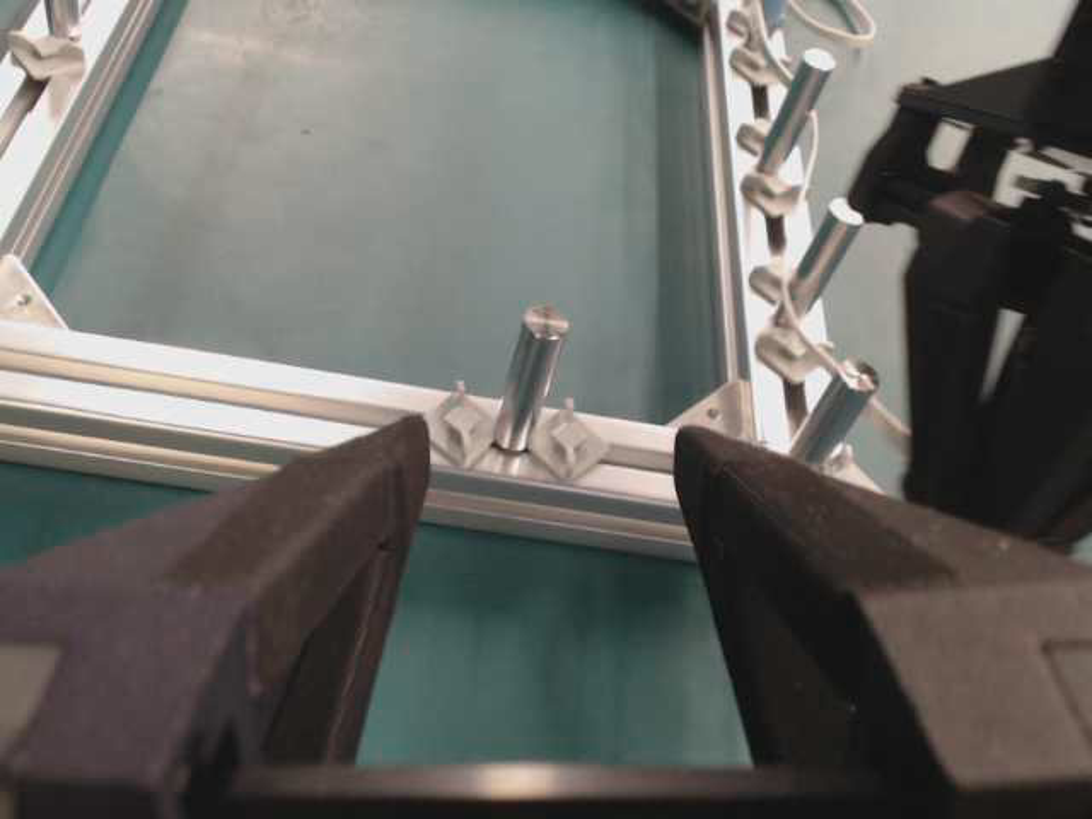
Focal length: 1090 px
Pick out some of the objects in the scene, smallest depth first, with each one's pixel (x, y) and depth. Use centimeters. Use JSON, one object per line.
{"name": "silver metal rod", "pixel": [543, 333], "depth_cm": 28.3}
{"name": "aluminum profile frame", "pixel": [89, 403], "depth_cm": 30.3}
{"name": "silver metal rod", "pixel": [847, 394], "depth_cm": 30.9}
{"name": "grey plastic clip", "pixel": [459, 429], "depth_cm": 31.6}
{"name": "grey plastic clip", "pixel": [563, 444], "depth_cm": 32.1}
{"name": "silver metal rod", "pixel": [830, 244], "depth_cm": 34.7}
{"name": "grey plastic clip", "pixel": [780, 348], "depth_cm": 36.8}
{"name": "grey plastic clip", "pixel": [45, 58], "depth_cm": 38.2}
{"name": "silver metal rod", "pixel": [814, 67], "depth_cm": 39.2}

